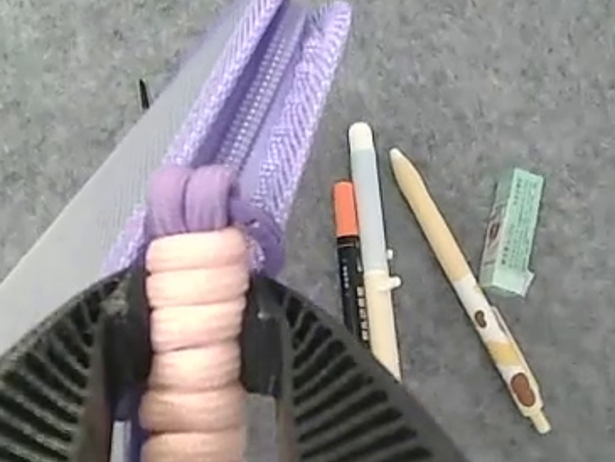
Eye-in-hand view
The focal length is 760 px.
Query: Report the longest visible dimension of the green eraser at (513, 233).
Result: 60 millimetres.
Query: What's the distance from my viewpoint to the orange-capped marker at (346, 255)?
Result: 341 millimetres.
Query: What's the spatial distance between the yellow pen at (462, 297) and the green eraser at (513, 233)?
Result: 37 millimetres.
